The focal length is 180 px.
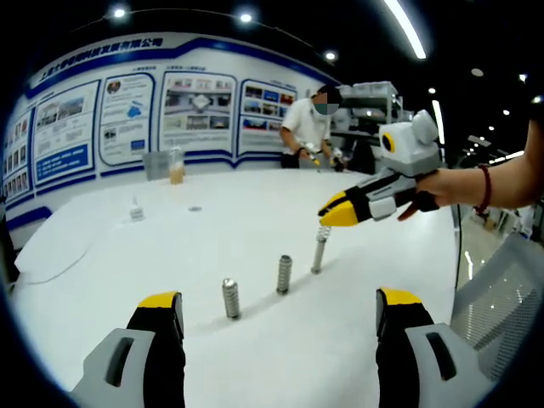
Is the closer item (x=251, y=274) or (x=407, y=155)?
(x=407, y=155)

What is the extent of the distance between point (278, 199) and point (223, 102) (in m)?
1.948

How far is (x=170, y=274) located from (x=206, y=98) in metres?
2.203

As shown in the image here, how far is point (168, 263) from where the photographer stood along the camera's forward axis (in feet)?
0.820

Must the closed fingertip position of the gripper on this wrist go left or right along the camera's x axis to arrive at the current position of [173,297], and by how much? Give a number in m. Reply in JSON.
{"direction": "left", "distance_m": 0.063}

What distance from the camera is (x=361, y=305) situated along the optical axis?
0.195 metres

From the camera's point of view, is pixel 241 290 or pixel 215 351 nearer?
pixel 215 351

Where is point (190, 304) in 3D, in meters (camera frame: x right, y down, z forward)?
(-0.106, 0.120, 0.183)

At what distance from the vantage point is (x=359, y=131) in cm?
207.0

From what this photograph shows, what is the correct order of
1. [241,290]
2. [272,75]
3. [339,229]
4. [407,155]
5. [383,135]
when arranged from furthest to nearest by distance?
[272,75] > [339,229] > [241,290] > [383,135] > [407,155]

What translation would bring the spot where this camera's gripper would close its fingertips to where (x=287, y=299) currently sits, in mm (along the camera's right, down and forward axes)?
(11, 59, 94)

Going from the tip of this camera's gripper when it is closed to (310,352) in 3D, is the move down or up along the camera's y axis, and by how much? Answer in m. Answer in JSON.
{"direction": "down", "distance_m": 0.087}

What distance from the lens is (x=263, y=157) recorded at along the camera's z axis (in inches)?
100.16

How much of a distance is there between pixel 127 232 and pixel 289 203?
0.478 meters

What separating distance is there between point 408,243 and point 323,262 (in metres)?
0.249

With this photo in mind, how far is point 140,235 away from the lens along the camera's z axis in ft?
1.022

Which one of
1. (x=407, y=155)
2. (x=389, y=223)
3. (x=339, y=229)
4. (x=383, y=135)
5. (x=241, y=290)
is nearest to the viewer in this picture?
(x=407, y=155)

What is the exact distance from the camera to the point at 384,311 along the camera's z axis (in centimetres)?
7.1

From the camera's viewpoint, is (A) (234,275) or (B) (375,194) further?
(A) (234,275)

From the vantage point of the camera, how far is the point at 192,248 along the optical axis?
0.299 m

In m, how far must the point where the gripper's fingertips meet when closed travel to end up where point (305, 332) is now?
0.095

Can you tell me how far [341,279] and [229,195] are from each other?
490mm

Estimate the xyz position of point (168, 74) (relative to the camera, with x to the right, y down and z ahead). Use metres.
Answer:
(-1.230, -1.533, 1.355)

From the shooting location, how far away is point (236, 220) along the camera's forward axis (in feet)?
1.411

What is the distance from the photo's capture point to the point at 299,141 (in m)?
1.472

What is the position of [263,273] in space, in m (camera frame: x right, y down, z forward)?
(-0.020, 0.098, 0.259)

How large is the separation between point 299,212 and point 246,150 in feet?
6.779
